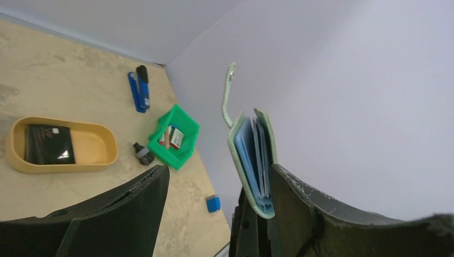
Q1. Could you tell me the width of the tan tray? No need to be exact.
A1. About 11 centimeters across.

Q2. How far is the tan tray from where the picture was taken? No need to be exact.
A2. It's roughly 54 centimeters from the lens.

